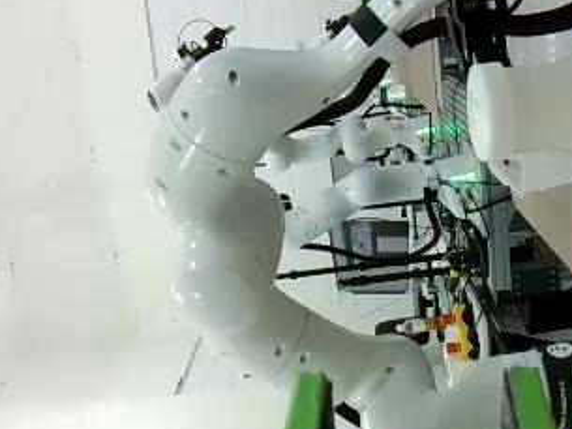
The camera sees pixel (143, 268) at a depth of 495 cm.
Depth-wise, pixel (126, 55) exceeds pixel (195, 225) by 380 cm.
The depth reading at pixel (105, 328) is 509 cm.
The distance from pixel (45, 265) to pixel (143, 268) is 76 cm.
